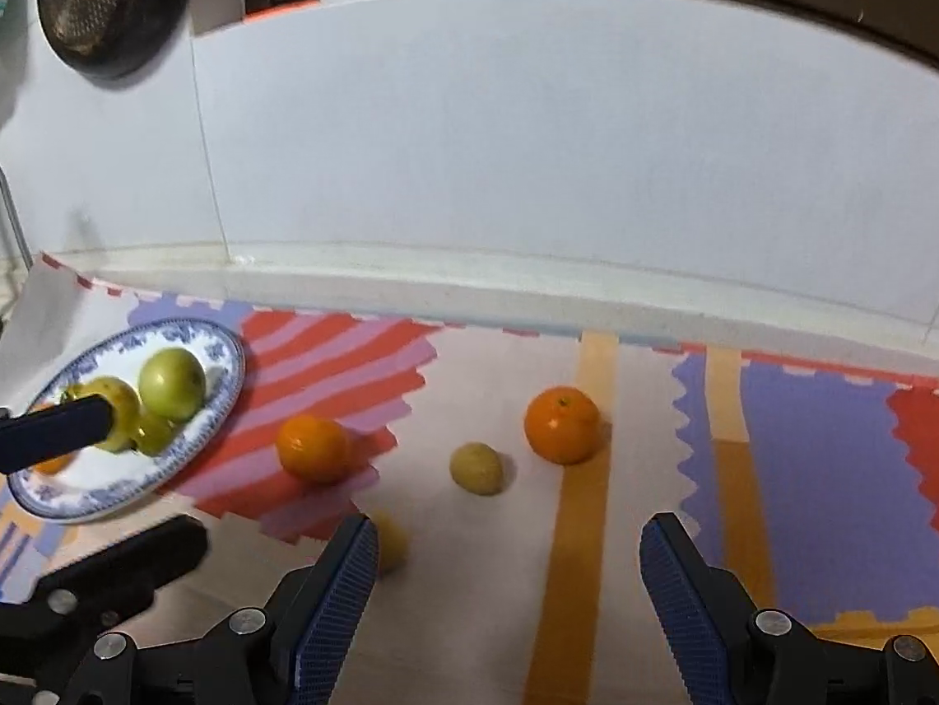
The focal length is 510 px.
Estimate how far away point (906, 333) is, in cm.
29.8
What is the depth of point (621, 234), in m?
0.315
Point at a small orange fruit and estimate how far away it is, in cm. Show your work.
Location: (564, 422)
Opposite edges: (523, 425), (601, 425)
Span in pixels = 601 - 523 = 78 px
True span ~ 4.1 cm
Depth = focal length * true span / span in pixels = 510 * 4.1 / 78 = 26.8 cm
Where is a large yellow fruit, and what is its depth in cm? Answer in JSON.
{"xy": [120, 441], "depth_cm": 25.2}
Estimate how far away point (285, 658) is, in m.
0.067
